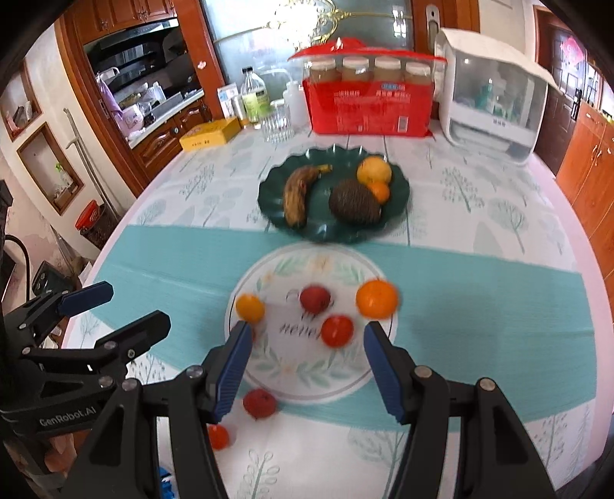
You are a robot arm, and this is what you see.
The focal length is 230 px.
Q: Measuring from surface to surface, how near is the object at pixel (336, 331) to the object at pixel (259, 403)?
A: Approximately 3.0 in.
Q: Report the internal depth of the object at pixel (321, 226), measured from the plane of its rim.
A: Approximately 0.7 in.
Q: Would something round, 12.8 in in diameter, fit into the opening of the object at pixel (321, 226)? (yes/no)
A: No.
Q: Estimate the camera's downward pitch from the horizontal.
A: Approximately 51°.
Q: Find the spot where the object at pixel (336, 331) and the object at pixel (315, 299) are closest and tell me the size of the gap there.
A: Approximately 0.6 in.
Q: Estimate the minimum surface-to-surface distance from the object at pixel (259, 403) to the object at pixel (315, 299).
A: Approximately 3.7 in.
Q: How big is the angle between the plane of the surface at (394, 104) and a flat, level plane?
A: Approximately 84°.
